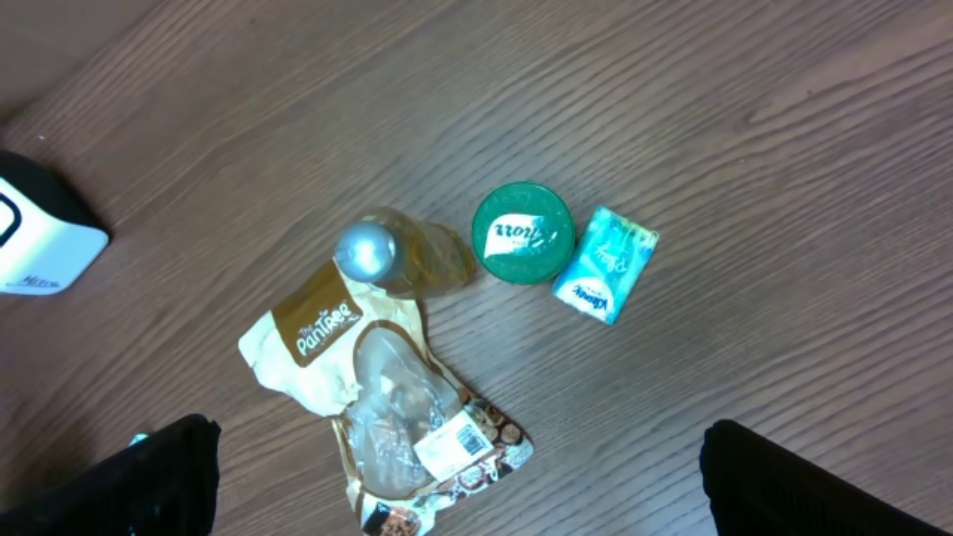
Counting objects from the left edge of the photo, would the silver-capped bottle at column 368, row 247 be counted before the white scanner?
no
As the camera sees it, on which side, right or left, is the white scanner free to be touched without a sideways swipe also catching the silver-capped bottle at column 368, row 247?
left
If you ran a tape measure from the lens to each object, which of the silver-capped bottle at column 368, row 247 or the white scanner would give the smaller reading?
the silver-capped bottle
Does `assert z(the white scanner) <= z(the silver-capped bottle at column 368, row 247)` pass, with z the distance along the camera's optical axis?
no
